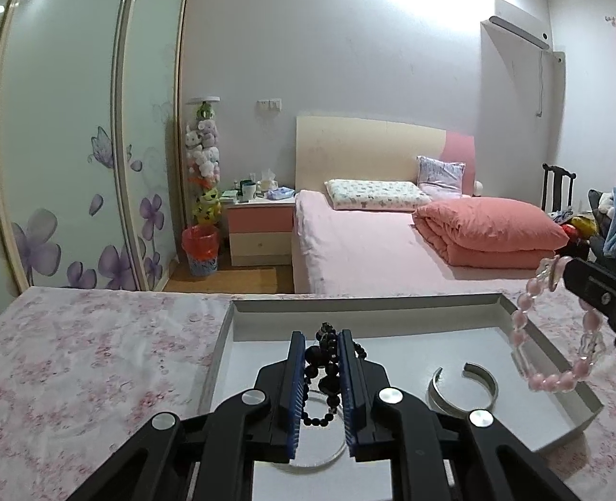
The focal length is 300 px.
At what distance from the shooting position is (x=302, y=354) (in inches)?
4.06

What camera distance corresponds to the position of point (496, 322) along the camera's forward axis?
11.90 inches

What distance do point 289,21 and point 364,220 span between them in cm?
161.0

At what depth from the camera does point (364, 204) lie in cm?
177.3

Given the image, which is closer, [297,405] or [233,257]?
[297,405]

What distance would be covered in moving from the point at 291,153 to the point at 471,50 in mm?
1858

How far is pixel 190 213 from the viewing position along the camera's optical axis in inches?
83.51

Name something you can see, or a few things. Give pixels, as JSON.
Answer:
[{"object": "clear ring-shaped bangle", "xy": [318, 460]}, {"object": "black bead bracelet", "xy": [328, 380]}, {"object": "floral-cloth table", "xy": [60, 386]}]

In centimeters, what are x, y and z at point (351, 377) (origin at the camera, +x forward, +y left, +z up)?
(8.6, -1.4, -4.0)

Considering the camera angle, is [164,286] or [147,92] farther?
[164,286]

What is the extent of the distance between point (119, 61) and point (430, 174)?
214.6cm

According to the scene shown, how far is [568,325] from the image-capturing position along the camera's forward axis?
288mm

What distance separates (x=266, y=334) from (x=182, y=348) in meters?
0.089

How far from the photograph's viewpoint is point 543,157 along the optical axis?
7.280 feet

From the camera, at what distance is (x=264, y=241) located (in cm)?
198.7

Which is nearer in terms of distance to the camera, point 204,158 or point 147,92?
point 147,92

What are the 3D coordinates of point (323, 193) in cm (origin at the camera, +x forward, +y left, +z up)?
(215.1, -10.9, 42.4)

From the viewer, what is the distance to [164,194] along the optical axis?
1807 mm
